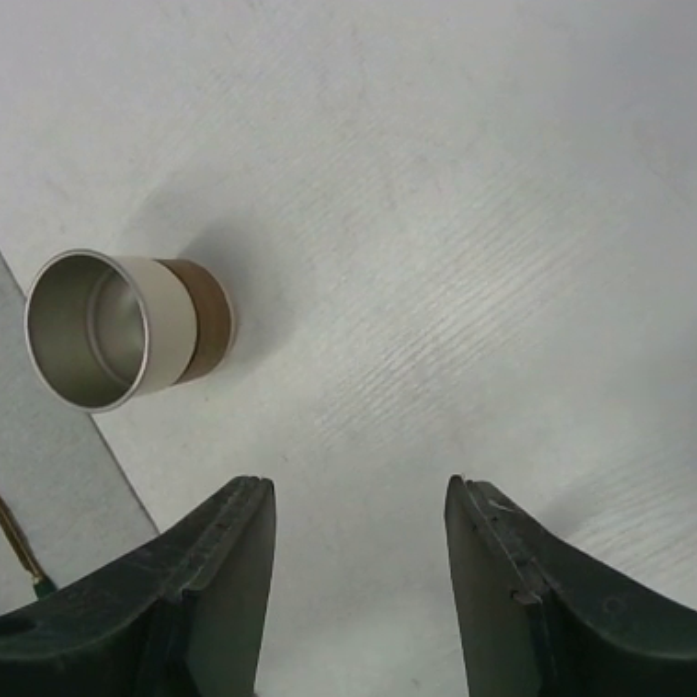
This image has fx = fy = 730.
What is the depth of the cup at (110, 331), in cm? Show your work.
True span ≈ 10.3 cm
Endpoints: (26, 331), (232, 331)
Apparent span = 232 - 26 = 206 px
Distance = focal length · true span / apparent span = 730 · 10.3 / 206 = 36.5 cm
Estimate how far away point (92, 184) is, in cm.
42.9
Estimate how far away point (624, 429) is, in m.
0.332
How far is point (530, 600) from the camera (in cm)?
8.2
